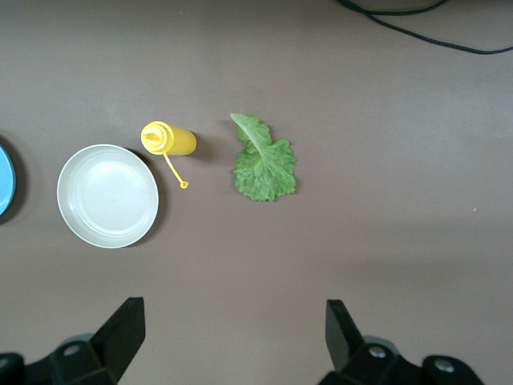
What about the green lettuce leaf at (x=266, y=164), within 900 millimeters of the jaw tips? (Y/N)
Y
